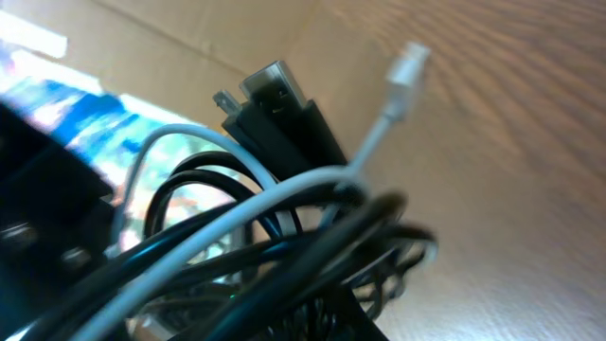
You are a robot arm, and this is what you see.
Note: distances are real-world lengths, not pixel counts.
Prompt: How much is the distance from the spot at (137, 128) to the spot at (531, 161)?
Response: The spot at (137, 128) and the spot at (531, 161) sit about 93.3 cm from each other.

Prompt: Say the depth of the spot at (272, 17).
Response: Measured from the camera, the spot at (272, 17) is 76.9 cm away.

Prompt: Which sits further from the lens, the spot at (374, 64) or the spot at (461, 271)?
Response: Checking the spot at (461, 271) against the spot at (374, 64), the farther from the camera turns out to be the spot at (374, 64).

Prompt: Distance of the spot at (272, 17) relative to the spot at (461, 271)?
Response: The segment joining the spot at (461, 271) and the spot at (272, 17) has a length of 73.6 cm.

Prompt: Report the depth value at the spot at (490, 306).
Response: Along the camera's viewing axis, the spot at (490, 306) is 19.6 cm out.

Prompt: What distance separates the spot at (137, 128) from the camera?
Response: The distance between the lens and the spot at (137, 128) is 88.6 cm.

